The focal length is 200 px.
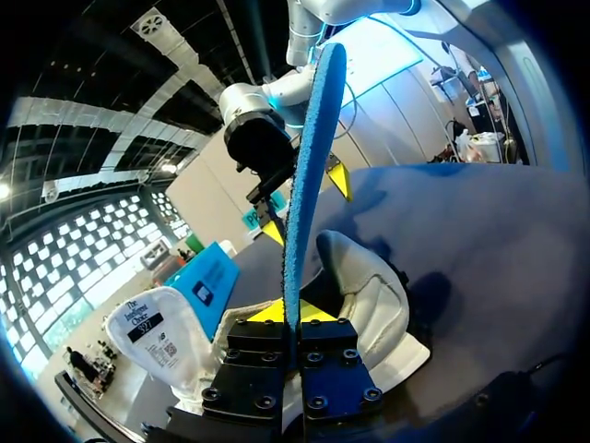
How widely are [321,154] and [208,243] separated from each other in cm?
273.8

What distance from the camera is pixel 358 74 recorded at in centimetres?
130.2

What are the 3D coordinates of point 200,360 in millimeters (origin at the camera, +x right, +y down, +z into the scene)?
(-76, 111, 119)

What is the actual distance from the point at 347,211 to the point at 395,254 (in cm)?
26.6

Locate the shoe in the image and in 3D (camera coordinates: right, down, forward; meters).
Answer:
[372, 294], at (0.045, 0.039, 0.099)

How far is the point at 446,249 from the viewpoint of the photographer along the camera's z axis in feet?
0.578

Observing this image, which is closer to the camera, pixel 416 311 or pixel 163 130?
pixel 416 311

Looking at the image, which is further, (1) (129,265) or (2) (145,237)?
(2) (145,237)

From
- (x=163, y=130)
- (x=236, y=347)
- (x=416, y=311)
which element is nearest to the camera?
(x=236, y=347)

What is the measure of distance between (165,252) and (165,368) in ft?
12.103

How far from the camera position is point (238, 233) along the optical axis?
2.447 metres

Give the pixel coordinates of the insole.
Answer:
(310, 166)

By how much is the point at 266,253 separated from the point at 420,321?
0.550 meters

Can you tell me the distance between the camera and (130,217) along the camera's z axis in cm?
570.0

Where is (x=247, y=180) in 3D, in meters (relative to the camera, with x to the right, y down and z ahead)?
(-0.545, -0.544, 2.239)

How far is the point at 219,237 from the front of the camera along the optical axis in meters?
2.485

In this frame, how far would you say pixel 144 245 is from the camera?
5867 millimetres

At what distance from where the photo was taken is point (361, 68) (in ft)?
4.118

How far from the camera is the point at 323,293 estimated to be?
144mm
